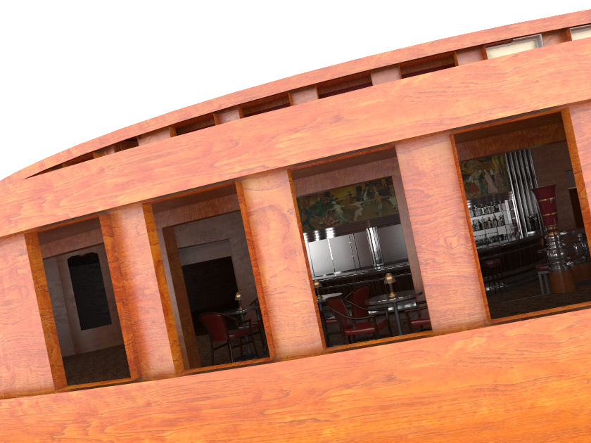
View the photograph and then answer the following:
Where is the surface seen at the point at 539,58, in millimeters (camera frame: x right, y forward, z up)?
(1748, 4537, 1168)

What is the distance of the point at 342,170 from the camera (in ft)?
24.2

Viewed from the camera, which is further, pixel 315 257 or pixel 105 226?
pixel 315 257

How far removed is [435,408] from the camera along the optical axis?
455 cm

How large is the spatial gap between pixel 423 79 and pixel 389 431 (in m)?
2.61

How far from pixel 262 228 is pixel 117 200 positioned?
1227 mm

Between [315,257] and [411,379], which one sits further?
[315,257]

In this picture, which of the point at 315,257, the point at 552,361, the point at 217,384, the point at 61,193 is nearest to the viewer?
the point at 552,361

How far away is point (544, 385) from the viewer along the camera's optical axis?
4471 millimetres

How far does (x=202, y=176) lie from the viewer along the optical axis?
16.2ft

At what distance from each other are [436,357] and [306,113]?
6.74 ft

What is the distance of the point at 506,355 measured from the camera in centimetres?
451

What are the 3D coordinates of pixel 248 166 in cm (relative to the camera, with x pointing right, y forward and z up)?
(-37, 483, 42)

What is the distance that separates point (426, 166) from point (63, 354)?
1241cm

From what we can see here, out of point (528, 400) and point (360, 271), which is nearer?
point (528, 400)

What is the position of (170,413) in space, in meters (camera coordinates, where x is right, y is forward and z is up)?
(-1.02, 5.02, -1.56)

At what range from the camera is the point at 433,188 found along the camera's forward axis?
4.80 m

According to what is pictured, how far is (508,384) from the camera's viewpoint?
4497 mm

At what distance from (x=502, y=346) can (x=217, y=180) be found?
2.47m

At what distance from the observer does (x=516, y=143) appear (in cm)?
719

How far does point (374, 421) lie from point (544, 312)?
1.49 metres

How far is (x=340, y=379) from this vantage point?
4.68 m

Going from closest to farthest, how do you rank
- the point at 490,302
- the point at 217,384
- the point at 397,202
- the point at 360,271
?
the point at 217,384, the point at 397,202, the point at 490,302, the point at 360,271
